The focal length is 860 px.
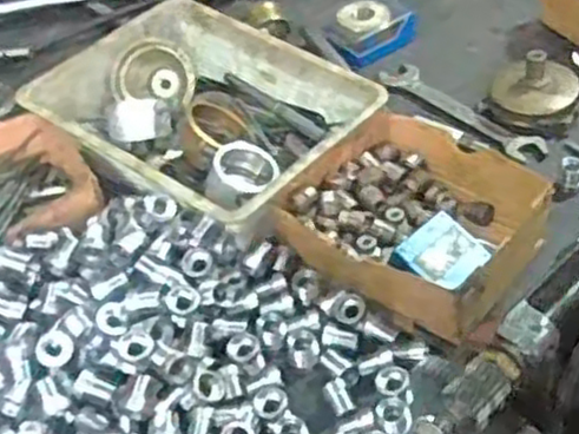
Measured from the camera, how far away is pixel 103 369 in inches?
21.92

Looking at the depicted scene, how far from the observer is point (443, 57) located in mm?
787

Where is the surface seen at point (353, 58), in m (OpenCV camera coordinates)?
(0.060, -0.147, 0.793)

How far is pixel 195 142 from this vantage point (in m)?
0.65

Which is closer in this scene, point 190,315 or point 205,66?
point 190,315

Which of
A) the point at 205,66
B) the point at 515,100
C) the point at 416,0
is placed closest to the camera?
the point at 515,100

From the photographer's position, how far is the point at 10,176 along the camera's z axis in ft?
2.33

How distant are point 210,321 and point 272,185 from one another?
4.03 inches

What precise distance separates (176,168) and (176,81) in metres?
0.09

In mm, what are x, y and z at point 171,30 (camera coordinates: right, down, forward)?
(-102, -166, 785)

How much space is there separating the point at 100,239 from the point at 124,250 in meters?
0.02

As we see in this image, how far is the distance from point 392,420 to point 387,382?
2.8 centimetres

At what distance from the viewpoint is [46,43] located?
897mm

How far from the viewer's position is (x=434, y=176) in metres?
0.65

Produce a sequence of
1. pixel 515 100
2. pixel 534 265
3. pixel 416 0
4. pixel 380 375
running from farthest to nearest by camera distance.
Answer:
1. pixel 416 0
2. pixel 515 100
3. pixel 534 265
4. pixel 380 375

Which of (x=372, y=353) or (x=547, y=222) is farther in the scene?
(x=547, y=222)

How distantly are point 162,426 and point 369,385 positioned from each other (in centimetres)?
12.6

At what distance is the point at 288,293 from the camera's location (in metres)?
0.59

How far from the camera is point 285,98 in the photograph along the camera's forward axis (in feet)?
2.38

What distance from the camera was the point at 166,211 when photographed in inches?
25.36

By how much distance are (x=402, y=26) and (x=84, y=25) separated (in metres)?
0.32

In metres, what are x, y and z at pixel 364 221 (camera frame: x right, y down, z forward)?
(0.056, 0.003, 0.618)

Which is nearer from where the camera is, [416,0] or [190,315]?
[190,315]
